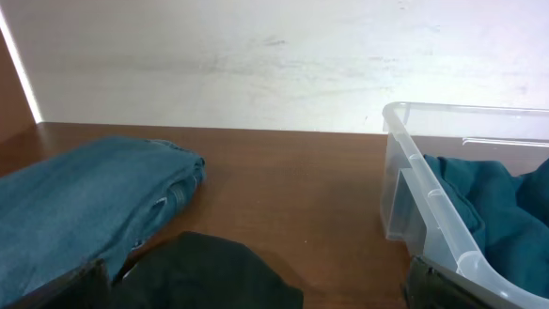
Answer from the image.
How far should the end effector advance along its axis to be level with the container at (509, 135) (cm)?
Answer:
25.9
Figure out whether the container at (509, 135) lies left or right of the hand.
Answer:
right
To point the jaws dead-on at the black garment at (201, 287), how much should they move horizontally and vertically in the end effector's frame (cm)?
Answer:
left 4.7, then down 12.4
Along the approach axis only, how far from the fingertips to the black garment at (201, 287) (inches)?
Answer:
4.1
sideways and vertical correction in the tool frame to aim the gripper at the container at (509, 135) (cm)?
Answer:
right 28.8, then down 5.1
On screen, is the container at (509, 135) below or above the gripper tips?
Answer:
above
